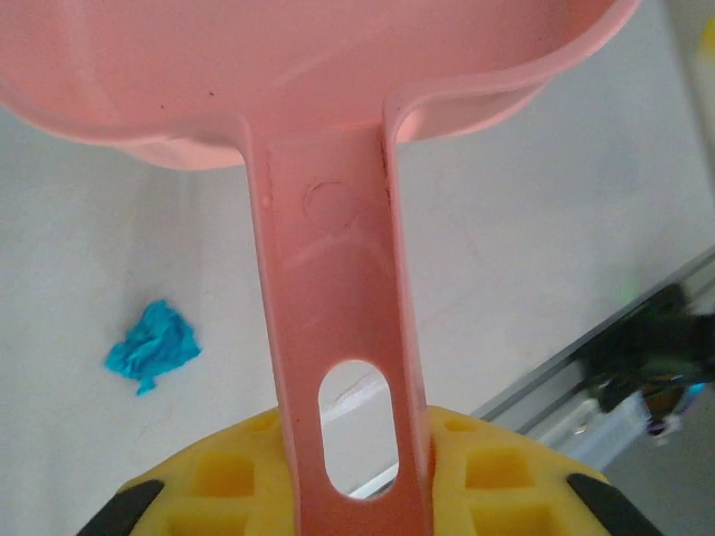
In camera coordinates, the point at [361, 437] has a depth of 31.5 cm.
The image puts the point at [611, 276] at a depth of 46.5 cm.
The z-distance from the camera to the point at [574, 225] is 44.4 cm.
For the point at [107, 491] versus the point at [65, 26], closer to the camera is the point at [65, 26].
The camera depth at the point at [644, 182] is 51.0 cm.
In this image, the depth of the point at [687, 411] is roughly 51.6 cm.
